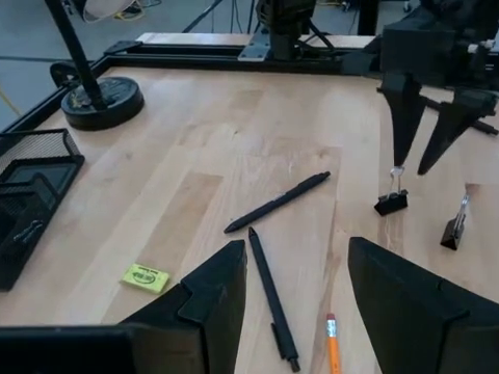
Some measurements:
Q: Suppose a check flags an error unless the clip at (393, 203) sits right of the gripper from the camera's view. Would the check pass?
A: yes
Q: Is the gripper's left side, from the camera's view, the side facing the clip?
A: no
